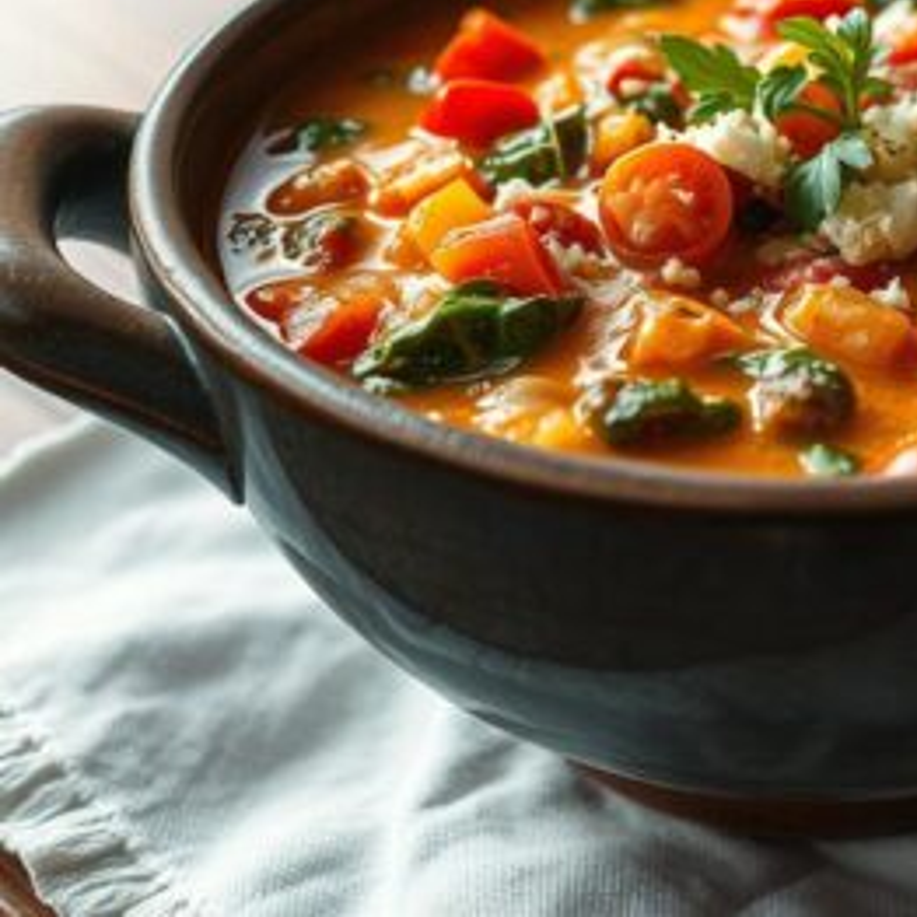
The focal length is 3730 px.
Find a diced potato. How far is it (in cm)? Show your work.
Pixel: (848, 323)
Opposite edges: (785, 306), (908, 348)
Size in pixels = √((908 - 785)² + (348 - 306)²) = 130 px
Physical size ≈ 2.0 cm
Depth = focal length × physical size / size in pixels = 3730 × 2.0 / 130 = 57.4 cm
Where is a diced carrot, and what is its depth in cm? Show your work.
Pixel: (498, 257)
Opposite edges: (439, 243), (558, 271)
Size in pixels = √((558 - 439)² + (271 - 243)²) = 122 px
Physical size ≈ 1.9 cm
Depth = focal length × physical size / size in pixels = 3730 × 1.9 / 122 = 58.1 cm
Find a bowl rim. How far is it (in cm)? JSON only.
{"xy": [813, 498], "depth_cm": 49.0}
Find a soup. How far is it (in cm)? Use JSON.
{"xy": [820, 208], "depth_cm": 58.5}
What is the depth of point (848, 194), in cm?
58.6
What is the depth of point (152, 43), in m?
0.79
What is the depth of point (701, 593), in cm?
50.0
